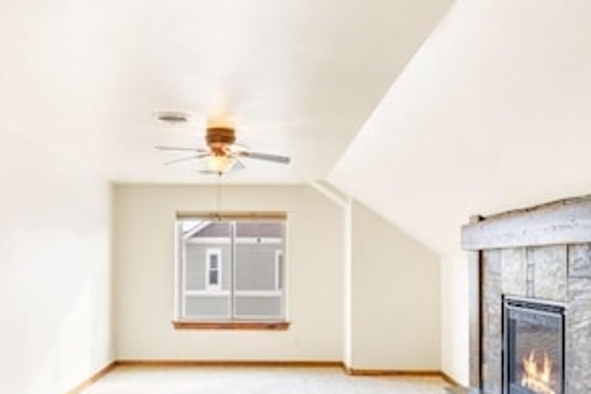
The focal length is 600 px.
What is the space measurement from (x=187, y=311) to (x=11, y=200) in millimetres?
3668

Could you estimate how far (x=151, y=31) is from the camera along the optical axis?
8.64 feet

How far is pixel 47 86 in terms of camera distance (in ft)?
11.4

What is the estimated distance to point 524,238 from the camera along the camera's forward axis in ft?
11.8

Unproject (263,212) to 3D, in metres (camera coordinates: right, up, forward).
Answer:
(-0.43, -0.22, 7.67)

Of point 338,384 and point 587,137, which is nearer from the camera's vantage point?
point 587,137

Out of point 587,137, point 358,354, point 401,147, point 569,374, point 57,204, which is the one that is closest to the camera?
point 587,137

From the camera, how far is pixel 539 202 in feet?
11.9

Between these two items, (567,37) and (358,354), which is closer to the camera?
(567,37)

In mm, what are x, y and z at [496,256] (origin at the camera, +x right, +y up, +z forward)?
(1410, -436, 4260)

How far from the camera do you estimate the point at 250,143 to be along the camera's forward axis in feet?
16.2

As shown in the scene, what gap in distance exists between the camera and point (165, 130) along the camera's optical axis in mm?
4519

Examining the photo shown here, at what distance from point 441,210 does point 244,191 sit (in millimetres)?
3199

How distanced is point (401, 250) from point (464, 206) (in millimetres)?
2499

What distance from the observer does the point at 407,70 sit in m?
3.21

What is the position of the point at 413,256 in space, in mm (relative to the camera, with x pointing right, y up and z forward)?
(1374, -725, 7063)

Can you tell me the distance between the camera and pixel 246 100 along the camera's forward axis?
3.71 metres

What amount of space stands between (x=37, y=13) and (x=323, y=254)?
5579 millimetres

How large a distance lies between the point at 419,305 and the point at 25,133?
15.2 feet

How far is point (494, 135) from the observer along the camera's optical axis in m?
3.17

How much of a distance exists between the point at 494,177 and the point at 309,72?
1345mm

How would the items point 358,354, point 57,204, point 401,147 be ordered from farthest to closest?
point 358,354
point 57,204
point 401,147

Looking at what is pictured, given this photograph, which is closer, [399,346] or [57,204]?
[57,204]
